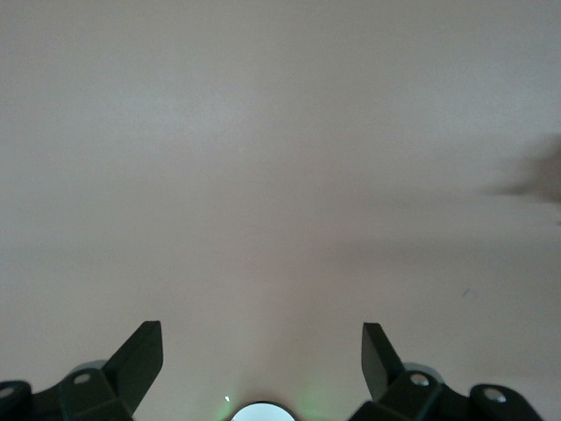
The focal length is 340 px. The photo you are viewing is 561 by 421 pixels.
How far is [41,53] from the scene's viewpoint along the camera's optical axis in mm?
583

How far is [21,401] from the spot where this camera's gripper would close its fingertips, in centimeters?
9.4

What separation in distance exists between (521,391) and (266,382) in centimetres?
50.6

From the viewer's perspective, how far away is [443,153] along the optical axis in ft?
1.929

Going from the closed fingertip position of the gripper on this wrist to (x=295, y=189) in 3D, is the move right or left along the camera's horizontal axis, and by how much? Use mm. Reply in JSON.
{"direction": "right", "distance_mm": 33}

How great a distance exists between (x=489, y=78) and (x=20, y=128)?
823 mm

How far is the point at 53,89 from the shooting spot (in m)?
0.593

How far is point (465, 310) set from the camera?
0.641 meters

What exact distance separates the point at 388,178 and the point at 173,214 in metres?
0.396

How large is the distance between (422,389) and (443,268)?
0.589 metres

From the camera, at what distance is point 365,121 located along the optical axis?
22.95 inches

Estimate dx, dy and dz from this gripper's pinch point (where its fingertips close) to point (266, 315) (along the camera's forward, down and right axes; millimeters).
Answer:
(494, 134, -23)

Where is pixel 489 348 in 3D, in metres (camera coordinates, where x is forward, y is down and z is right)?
(0.653, 0.261, 0.400)

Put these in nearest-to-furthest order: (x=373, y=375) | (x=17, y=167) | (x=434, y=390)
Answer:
1. (x=434, y=390)
2. (x=373, y=375)
3. (x=17, y=167)

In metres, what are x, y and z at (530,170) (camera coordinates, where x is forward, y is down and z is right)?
(0.587, -0.076, 0.432)

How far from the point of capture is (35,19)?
57.3 cm

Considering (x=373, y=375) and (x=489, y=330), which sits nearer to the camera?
(x=373, y=375)

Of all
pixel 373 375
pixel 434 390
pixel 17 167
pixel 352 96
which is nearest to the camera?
pixel 434 390

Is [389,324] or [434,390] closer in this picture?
[434,390]

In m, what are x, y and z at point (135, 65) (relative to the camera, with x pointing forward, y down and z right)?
(0.580, -0.256, -0.254)

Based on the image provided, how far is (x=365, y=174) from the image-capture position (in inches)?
23.62

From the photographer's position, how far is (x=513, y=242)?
612 mm

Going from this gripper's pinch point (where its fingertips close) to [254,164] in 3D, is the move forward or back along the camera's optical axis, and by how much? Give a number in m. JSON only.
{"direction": "forward", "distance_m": 0.440}

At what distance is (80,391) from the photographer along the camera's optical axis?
99 mm

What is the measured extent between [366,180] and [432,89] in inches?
7.28

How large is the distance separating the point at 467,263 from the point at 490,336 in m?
0.157

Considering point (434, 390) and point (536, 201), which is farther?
point (536, 201)
